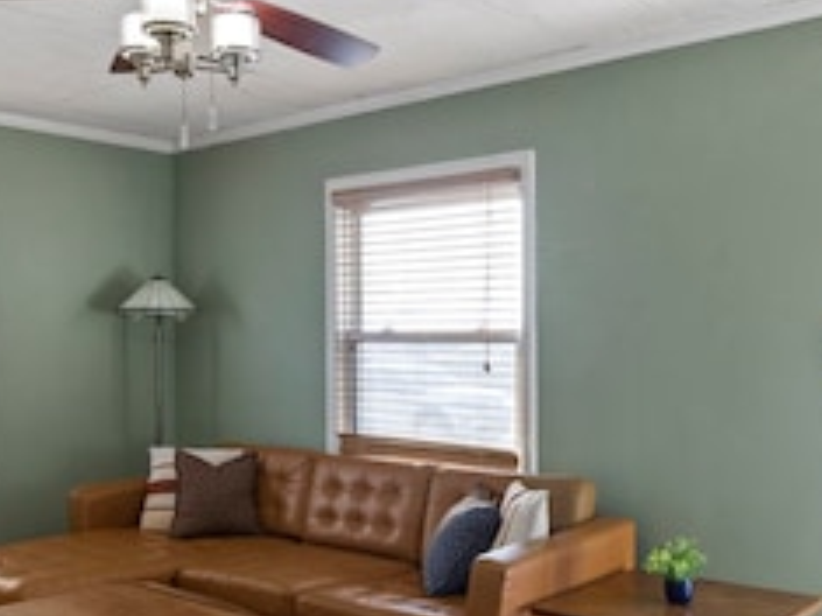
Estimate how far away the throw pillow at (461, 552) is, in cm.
363.3
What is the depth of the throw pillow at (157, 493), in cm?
478.9
